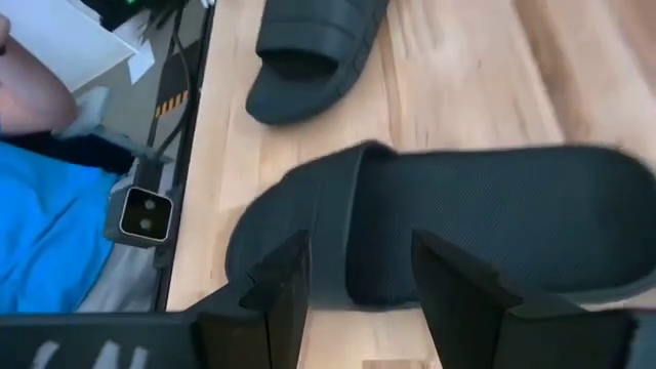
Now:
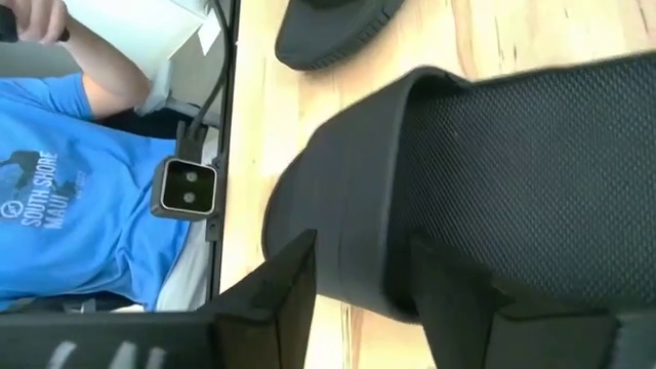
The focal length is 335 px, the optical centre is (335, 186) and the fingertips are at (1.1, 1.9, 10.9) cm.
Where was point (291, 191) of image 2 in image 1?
[259, 218]
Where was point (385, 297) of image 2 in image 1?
[351, 300]
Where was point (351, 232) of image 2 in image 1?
[318, 251]
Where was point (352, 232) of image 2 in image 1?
[318, 251]
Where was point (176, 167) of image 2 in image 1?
[136, 195]
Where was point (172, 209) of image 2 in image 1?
[129, 234]
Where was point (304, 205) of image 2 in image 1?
[276, 231]
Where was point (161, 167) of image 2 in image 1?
[121, 193]
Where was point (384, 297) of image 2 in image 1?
[351, 300]
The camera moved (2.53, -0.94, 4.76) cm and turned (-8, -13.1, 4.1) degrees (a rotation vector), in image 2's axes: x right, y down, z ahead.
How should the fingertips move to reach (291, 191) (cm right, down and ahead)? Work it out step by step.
Same point in image 1: (259, 218)
Lens distortion: small
Without the rotation = (259, 218) rotated by (8, 13.1, -4.1) degrees = (338, 173)
Disparity in x = 338 − 291 = 47 px
Pixels from centre = 338 − 335 = 3 px
Depth = (focal length × move right − pixels from centre × move ahead) / disparity = (335 × 2.53 − 3 × 4.76) / 47 = (847.55 − 14.28) / 47 = 833.27 / 47 = 17.7 cm
Right of the camera = (x − centre x) × depth / focal length = (291 − 335) × 17.7 / 335 = -2.3 cm
Down from the camera = (y − centre y) × depth / focal length = (191 − 186) × 17.7 / 335 = 0.3 cm
From the fingertips = (right, down, depth) − fingertips = (-2.3, 0.3, 17.7) − (1.1, 1.9, 10.9) = (-3.4, -1.6, 6.8) cm
If I closed now, would that point be between the fingertips? no
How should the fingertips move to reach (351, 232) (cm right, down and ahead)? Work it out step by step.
Same point in image 1: (318, 251)
Lens distortion: small
Without the rotation = (318, 251) rotated by (8, 13.1, -4.1) degrees = (398, 202)
Disparity in x = 398 − 351 = 47 px
Pixels from centre = 398 − 335 = 63 px
Depth = (focal length × move right − pixels from centre × move ahead) / disparity = (335 × 2.53 − 63 × 4.76) / 47 = (847.55 − 299.88) / 47 = 547.67 / 47 = 11.7 cm
Right of the camera = (x − centre x) × depth / focal length = (351 − 335) × 11.7 / 335 = 0.6 cm
Down from the camera = (y − centre y) × depth / focal length = (232 − 186) × 11.7 / 335 = 1.6 cm
From the fingertips = (right, down, depth) − fingertips = (0.6, 1.6, 11.7) − (1.1, 1.9, 10.9) = (-0.5, -0.3, 0.8) cm
If I closed now, would that point be between the fingertips? maybe
